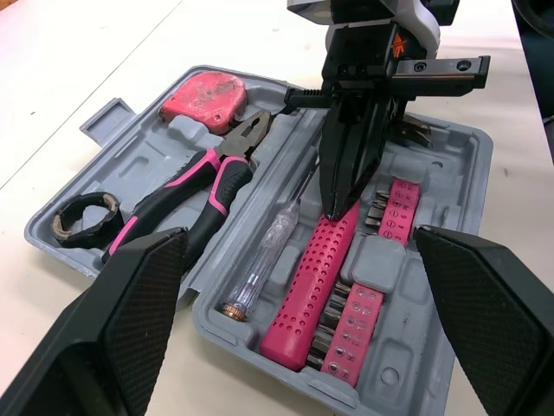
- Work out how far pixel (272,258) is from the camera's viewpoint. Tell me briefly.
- Pixel (272,258) appears at a camera distance of 19.6 cm.
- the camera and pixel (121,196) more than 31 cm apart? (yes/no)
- no
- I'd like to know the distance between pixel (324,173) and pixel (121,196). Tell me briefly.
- The direct distance between pixel (324,173) and pixel (121,196) works out to 14.3 cm.
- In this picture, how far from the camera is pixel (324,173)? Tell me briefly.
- Pixel (324,173) lies at roughly 20.2 cm from the camera.
